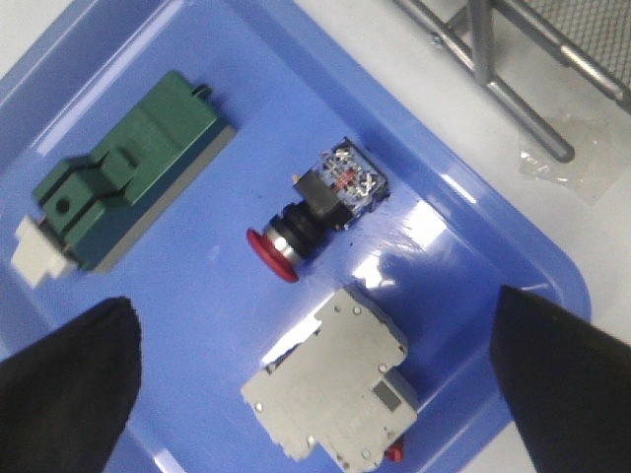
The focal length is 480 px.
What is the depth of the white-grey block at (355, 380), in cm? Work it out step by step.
Physical size ~ 8.1 cm
Opposite edges: (285, 452), (401, 333)
Size in the image = sqrt((401 - 285)**2 + (452 - 333)**2) = 166 px
Distance from the camera = focal length * physical size / size in the image = 480 * 8.1 / 166 = 23.4 cm
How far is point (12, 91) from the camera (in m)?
0.297
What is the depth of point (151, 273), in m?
0.298
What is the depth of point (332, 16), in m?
0.294
